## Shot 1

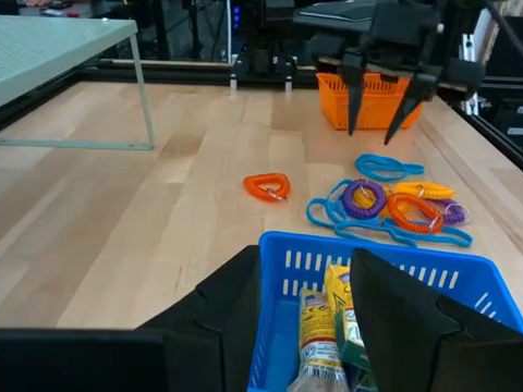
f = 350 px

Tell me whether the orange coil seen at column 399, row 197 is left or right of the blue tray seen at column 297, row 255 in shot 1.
right
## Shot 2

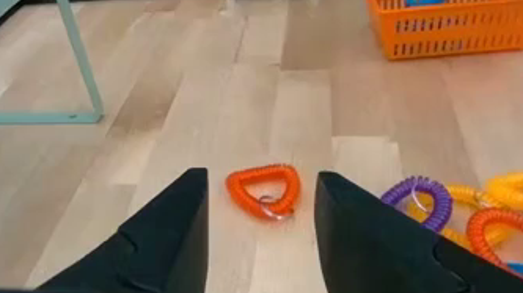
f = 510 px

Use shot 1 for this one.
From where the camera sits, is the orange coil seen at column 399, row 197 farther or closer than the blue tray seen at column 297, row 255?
farther
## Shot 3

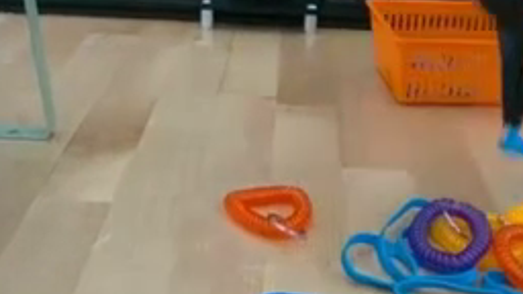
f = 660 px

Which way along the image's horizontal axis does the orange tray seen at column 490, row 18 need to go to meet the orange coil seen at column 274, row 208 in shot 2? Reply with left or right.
left
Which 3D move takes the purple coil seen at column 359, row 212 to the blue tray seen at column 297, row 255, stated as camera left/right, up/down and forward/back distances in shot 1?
70 millimetres to the left, 26 millimetres down, 100 millimetres back
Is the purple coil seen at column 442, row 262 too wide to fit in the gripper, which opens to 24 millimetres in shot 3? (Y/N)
Y
